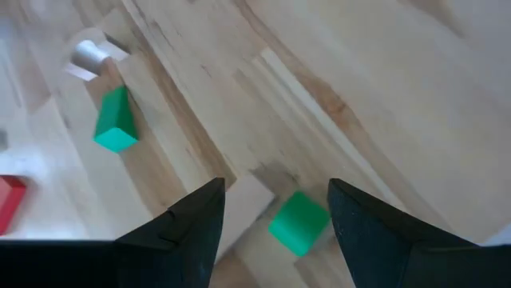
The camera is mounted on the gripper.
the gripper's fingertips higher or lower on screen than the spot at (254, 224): higher
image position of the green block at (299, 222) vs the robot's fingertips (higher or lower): lower
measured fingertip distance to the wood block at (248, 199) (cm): 9.1
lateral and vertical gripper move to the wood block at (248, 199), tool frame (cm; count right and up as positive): -1.7, -5.0
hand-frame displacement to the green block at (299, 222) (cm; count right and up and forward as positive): 1.9, -5.4, 5.2
